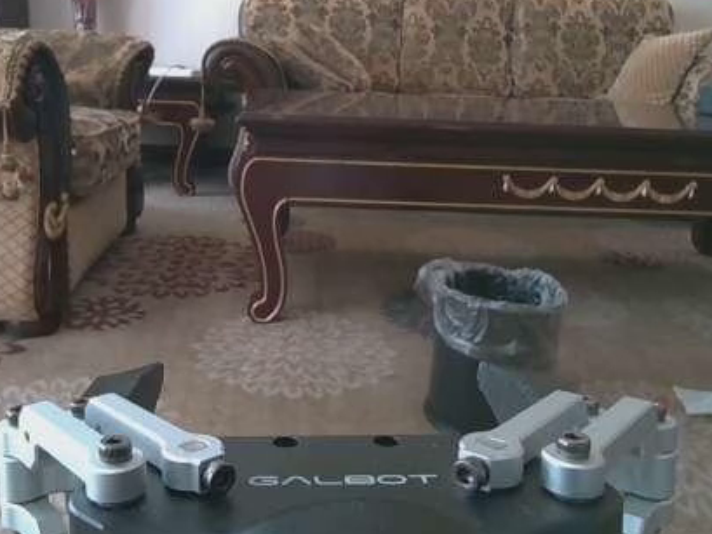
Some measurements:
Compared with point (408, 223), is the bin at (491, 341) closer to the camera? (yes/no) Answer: Yes.
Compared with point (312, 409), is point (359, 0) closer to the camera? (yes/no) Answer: No.
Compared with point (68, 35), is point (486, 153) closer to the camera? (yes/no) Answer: Yes.
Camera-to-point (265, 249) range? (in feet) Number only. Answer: 5.3
